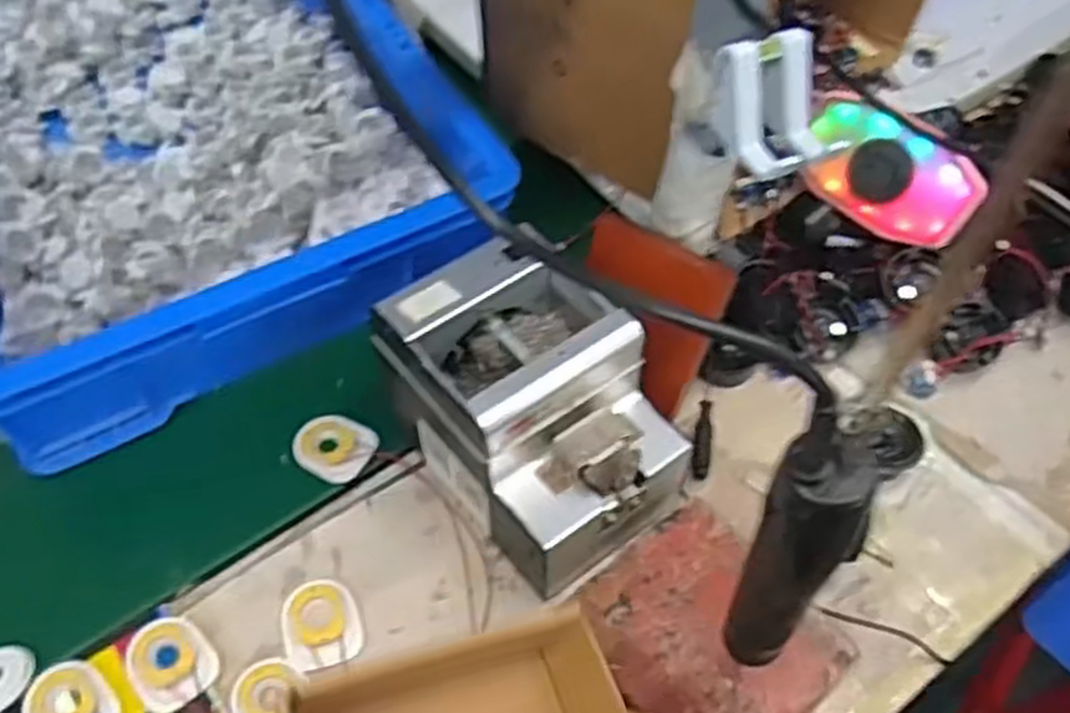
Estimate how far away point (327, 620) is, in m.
0.60
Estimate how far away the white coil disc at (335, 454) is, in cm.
68.4
